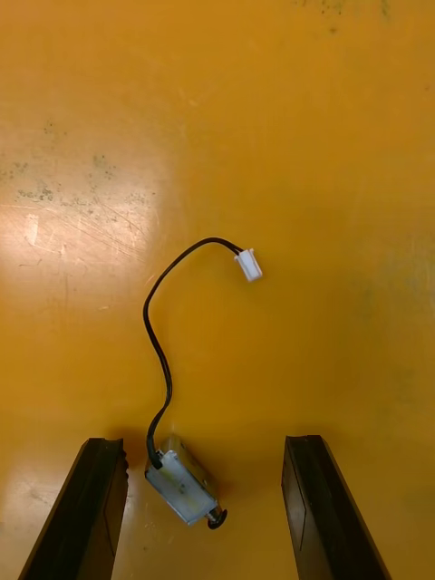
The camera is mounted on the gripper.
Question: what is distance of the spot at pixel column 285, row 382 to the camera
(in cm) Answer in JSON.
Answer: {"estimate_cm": 10.6}

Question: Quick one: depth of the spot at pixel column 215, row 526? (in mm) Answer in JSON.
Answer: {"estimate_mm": 102}

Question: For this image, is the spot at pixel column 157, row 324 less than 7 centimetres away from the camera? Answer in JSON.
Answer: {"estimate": false}

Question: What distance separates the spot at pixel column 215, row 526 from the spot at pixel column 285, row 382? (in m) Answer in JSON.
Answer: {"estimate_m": 0.046}

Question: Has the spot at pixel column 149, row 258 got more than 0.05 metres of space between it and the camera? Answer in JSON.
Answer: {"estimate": true}

